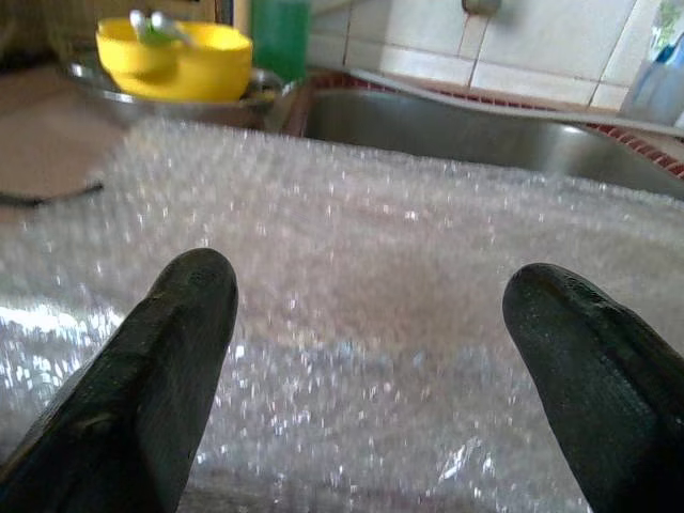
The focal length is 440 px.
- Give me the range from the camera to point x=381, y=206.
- around 22.1 centimetres
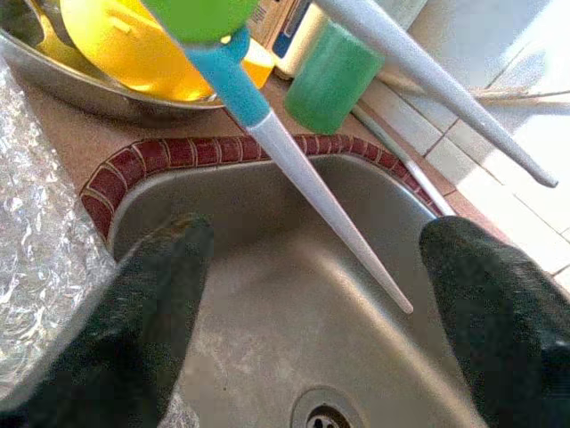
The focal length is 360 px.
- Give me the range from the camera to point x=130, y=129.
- around 20.3 centimetres
